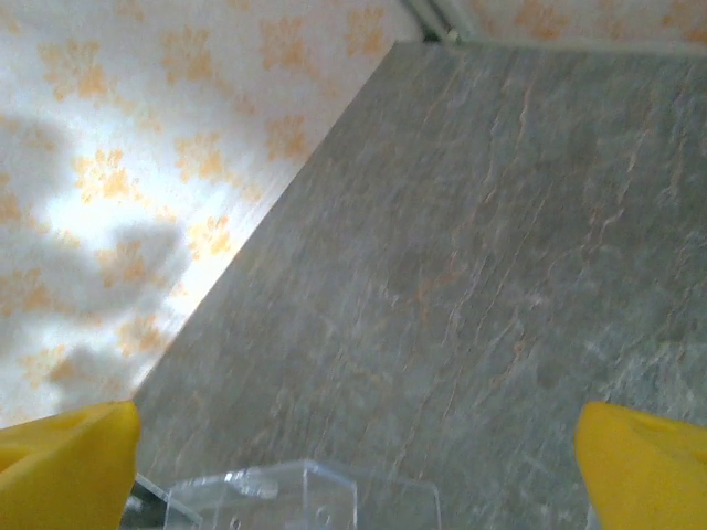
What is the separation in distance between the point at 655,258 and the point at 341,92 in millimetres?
374

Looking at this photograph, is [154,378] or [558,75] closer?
[558,75]

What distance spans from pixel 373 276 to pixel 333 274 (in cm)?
4.9

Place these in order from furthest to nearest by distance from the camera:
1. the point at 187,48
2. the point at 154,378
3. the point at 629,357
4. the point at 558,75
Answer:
the point at 154,378
the point at 187,48
the point at 558,75
the point at 629,357

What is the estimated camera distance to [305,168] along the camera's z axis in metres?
0.496

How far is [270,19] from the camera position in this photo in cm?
42.2

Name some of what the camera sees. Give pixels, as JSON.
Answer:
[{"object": "clear acrylic stand", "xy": [277, 498]}]

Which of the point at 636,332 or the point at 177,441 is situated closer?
the point at 636,332

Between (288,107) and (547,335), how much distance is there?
0.362 metres

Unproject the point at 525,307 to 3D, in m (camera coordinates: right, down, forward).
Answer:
(0.095, 0.026, 0.245)

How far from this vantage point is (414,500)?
0.236 m

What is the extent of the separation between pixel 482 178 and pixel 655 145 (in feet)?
0.347

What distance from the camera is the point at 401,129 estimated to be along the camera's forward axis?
40.6 centimetres

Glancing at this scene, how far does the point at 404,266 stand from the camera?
321mm

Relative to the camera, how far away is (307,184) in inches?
18.66

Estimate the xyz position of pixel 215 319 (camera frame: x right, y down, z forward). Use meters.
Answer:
(-0.155, 0.064, 0.472)

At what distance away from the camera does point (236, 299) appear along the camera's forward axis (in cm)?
46.1

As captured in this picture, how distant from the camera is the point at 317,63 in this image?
461mm
